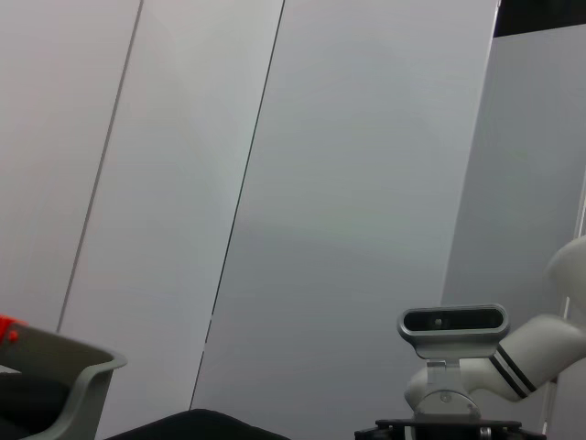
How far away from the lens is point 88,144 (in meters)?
0.65

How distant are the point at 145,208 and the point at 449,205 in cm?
50.8

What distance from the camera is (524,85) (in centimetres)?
110.4

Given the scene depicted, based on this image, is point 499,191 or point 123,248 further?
point 499,191

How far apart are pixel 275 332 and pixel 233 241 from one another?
0.18 m

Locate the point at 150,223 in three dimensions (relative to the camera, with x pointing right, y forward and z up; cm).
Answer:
(-19.2, 78.9, -0.1)

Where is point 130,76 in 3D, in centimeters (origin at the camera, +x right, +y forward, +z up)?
(-19.5, 69.9, 18.2)

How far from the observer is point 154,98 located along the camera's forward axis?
75.4 cm

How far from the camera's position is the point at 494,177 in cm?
108.6

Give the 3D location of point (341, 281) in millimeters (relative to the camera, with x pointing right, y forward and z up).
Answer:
(96, 969, -103)

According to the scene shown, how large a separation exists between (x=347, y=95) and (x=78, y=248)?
0.56 m

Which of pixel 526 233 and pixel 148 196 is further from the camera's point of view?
pixel 526 233

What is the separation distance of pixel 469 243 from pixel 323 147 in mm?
342

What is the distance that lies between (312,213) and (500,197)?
14.72 inches

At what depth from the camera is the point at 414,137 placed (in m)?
0.98

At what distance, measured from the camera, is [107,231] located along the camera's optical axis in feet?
2.31

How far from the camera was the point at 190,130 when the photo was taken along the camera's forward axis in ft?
2.79

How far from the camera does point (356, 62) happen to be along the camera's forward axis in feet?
3.32

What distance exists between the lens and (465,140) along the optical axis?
96.2 centimetres

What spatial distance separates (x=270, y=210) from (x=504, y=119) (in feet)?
1.63
